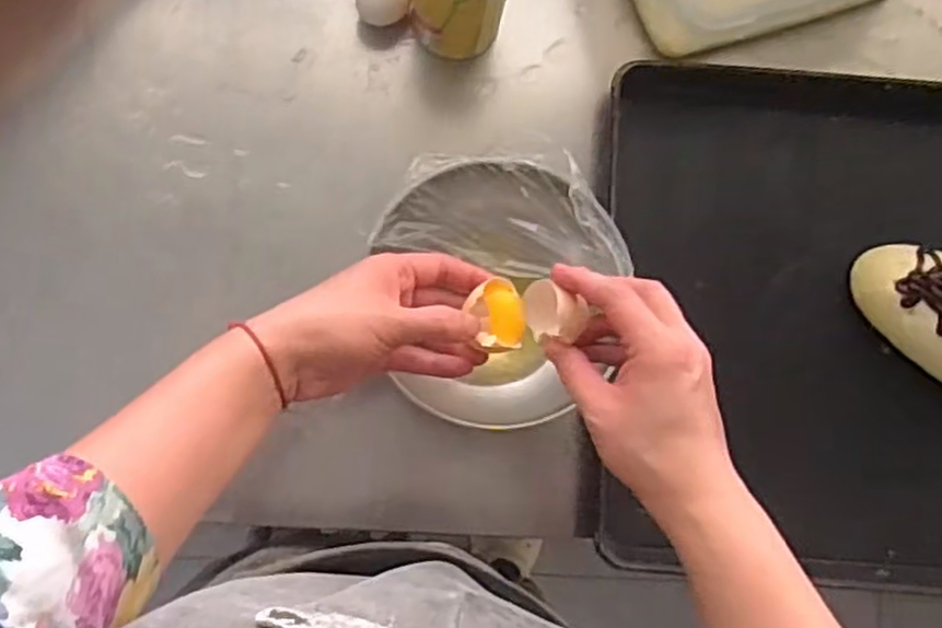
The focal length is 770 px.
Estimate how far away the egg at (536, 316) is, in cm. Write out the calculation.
Endpoints: (475, 316), (585, 301)
Physical size ≈ 6.4 cm
Apparent size = √((585 - 475)² + (316 - 301)²) = 111 px
Depth = focal length × physical size / apparent size = 770 × 6.4 / 111 = 44.4 cm
